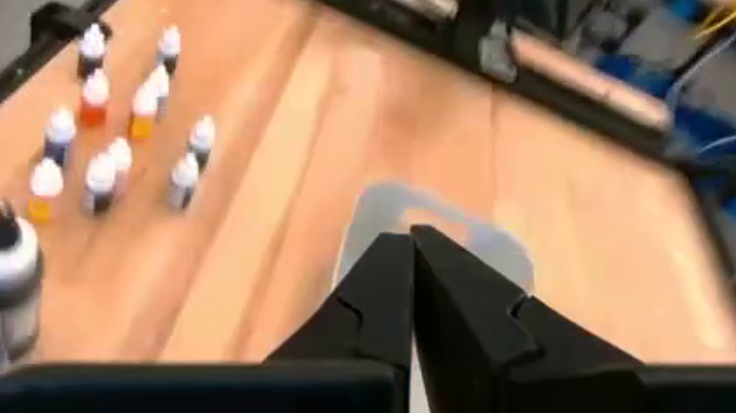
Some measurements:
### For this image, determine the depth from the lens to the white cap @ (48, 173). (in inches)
13.9 inches

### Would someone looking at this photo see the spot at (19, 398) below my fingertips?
Yes

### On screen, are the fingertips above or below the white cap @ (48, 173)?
Below

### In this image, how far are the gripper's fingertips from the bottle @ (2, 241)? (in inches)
8.5 inches

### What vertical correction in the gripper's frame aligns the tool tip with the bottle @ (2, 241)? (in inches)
2.8 inches down

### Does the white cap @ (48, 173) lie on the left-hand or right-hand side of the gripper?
Left

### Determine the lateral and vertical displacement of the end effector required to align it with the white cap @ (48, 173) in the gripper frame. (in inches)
7.9 inches left and 3.3 inches down

